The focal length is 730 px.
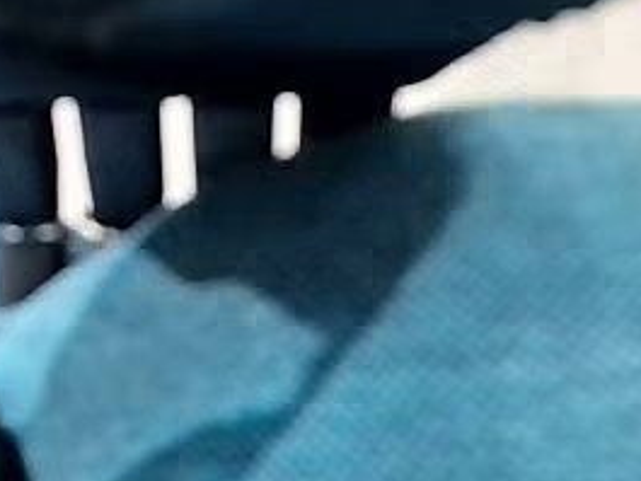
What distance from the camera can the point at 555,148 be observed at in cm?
11.6

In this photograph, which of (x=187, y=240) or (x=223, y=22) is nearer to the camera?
(x=223, y=22)

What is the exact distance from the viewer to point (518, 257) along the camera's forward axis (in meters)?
0.110

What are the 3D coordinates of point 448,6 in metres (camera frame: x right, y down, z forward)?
(0.011, -0.021, 0.068)

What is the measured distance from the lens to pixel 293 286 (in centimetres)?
10.8

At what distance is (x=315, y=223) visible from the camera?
0.111 m

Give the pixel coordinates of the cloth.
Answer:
(557, 453)

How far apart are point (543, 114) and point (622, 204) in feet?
0.060

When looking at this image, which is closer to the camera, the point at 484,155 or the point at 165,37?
the point at 165,37

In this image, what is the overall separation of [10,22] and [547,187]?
80 millimetres

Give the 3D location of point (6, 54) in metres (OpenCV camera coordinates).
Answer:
(-0.032, -0.019, 0.070)

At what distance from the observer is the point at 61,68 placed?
0.246 feet

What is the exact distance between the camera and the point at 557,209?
11.3 centimetres

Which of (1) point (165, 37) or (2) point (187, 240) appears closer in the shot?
(1) point (165, 37)

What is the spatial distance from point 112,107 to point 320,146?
32 mm

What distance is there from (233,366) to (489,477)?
38mm

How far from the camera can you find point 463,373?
4.17 inches

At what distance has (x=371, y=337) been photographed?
0.348 ft
